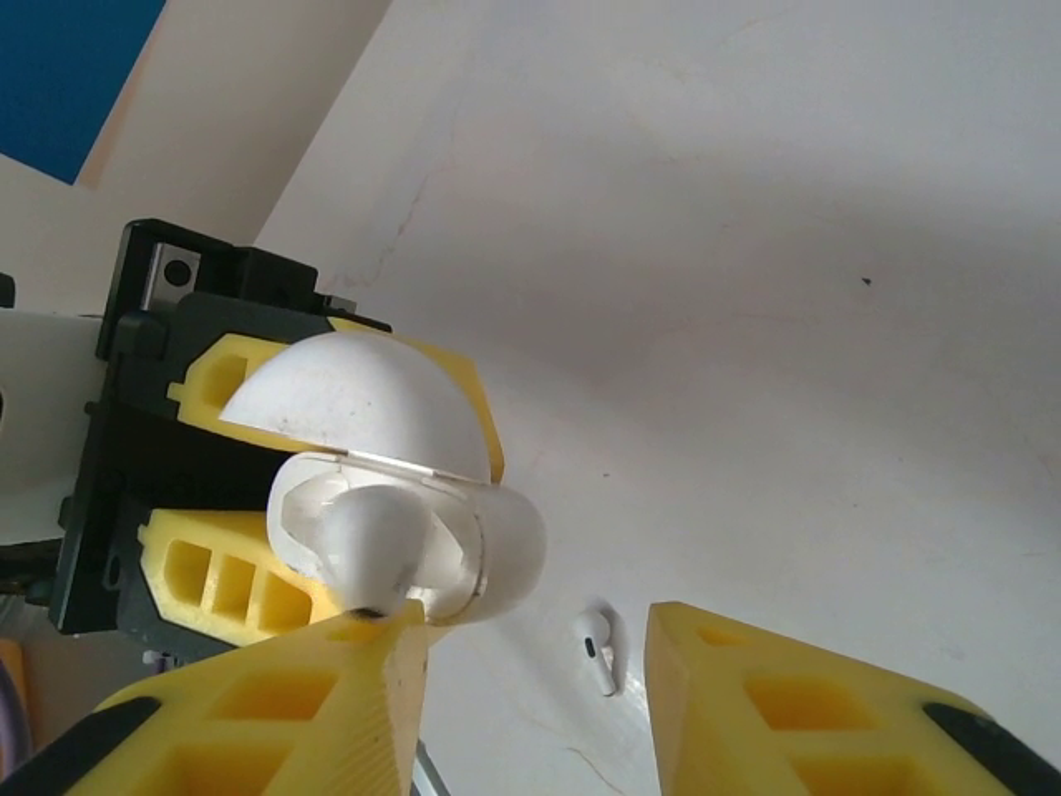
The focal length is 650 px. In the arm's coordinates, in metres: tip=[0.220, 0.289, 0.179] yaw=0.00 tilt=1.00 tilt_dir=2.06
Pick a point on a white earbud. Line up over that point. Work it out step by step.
White earbud: pixel (591, 626)
Going straight down, the gripper lands at: (828, 643)
Gap right in the image ≈ -0.088 m
Gap up in the image ≈ 0.007 m
Image right, in the arm's axes = (cos(yaw), sin(yaw)) = (cos(0.00), sin(0.00)) = (1.000, 0.000)
Image up, in the arm's axes = (-sin(yaw), cos(yaw)) = (0.000, 1.000)
Move = gap right × image right + gap up × image up = -0.088 × (1.000, 0.000) + 0.007 × (0.000, 1.000) = (-0.088, 0.007) m
Target = tip + move = (0.220, 0.289) + (-0.088, 0.007) = (0.132, 0.296) m
Length of the move = √((-0.088)² + 0.007²) = 0.088 m
Lined up already (within 0.02 m)? 0.088 ≥ 0.02, so no
